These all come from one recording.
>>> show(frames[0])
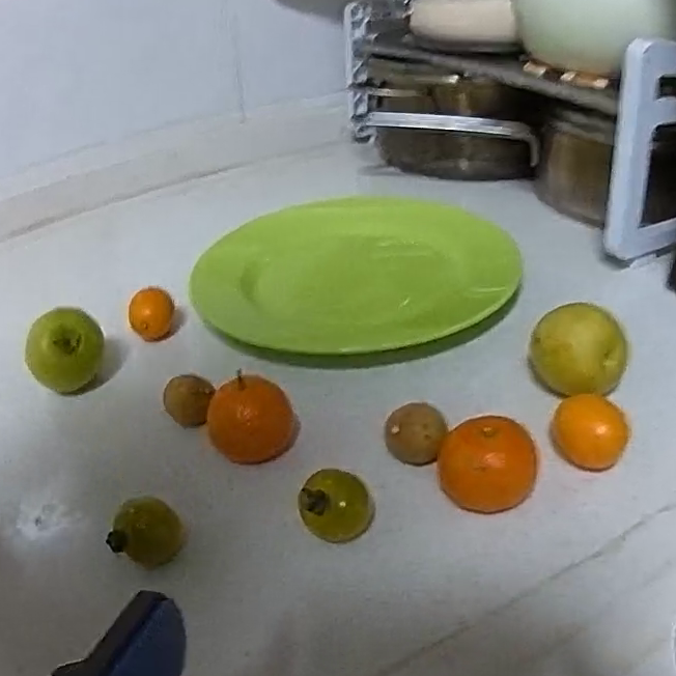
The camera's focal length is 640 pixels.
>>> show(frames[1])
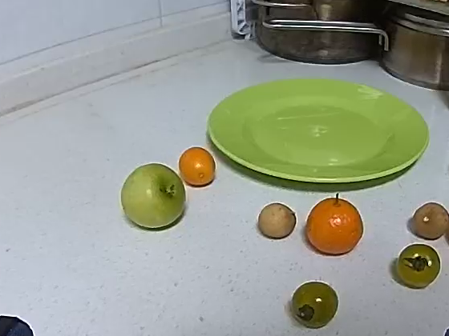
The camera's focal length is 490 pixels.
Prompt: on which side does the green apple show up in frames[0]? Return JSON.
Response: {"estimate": "left"}

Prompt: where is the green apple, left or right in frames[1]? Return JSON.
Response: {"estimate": "left"}

